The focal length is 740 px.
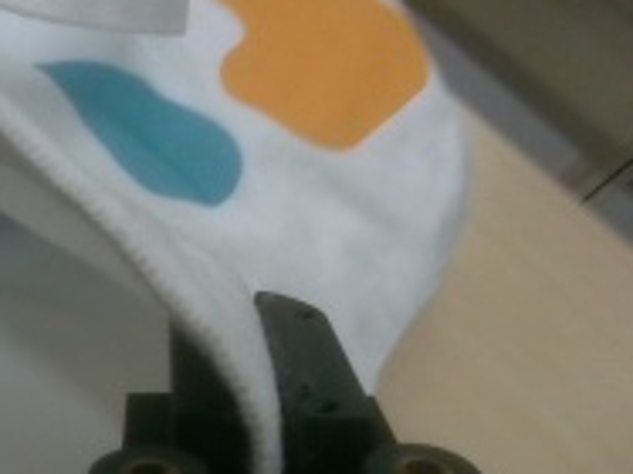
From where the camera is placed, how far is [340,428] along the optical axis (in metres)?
0.078

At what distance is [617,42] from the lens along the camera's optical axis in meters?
1.620

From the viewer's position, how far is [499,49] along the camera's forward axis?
173.0 cm

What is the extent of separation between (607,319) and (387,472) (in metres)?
0.403

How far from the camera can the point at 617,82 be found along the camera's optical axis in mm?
1650

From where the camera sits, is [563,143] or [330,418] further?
[563,143]

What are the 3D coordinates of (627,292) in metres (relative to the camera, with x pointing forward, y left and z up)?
(0.486, -0.184, -0.035)

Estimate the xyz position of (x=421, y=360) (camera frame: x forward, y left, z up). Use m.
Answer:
(0.318, -0.042, -0.052)

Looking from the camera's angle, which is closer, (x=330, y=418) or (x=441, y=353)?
(x=330, y=418)

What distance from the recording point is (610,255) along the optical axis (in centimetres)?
50.7

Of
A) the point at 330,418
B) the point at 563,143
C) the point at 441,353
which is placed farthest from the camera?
the point at 563,143

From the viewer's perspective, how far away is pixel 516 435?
323mm

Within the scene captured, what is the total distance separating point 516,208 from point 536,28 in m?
1.311

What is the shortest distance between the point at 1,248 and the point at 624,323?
363 millimetres

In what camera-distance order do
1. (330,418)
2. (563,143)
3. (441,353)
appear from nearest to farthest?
1. (330,418)
2. (441,353)
3. (563,143)

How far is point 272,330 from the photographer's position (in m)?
0.096

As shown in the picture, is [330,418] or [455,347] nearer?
[330,418]

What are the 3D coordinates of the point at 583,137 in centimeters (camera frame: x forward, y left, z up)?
(172.4, -55.3, 20.6)

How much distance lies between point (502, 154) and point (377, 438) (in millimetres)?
459

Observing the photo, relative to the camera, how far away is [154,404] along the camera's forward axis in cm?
8.5

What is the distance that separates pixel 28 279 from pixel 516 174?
37.0 centimetres

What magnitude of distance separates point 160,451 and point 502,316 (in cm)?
32.4

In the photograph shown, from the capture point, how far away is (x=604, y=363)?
1.334ft
